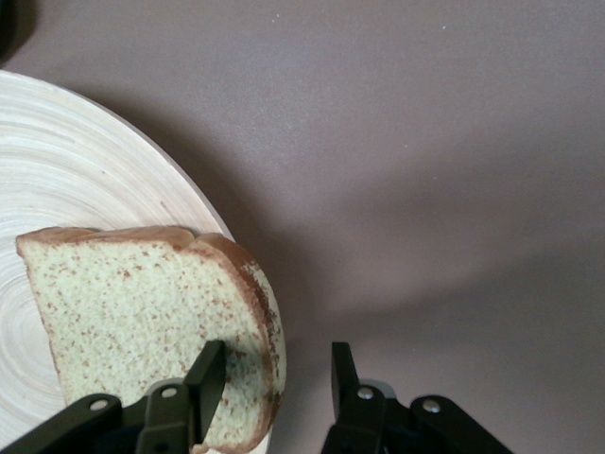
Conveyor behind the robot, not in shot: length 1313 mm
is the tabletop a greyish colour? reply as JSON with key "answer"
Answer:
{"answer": "yes"}
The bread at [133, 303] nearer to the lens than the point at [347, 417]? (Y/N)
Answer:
N
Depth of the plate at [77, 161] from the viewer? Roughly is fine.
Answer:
18 cm
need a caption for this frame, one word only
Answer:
Breakfast
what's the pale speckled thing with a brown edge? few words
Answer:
a slice of bread
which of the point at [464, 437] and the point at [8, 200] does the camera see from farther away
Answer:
the point at [8, 200]
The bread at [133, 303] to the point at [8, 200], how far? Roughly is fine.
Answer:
11 cm
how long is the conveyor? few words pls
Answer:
1313 mm
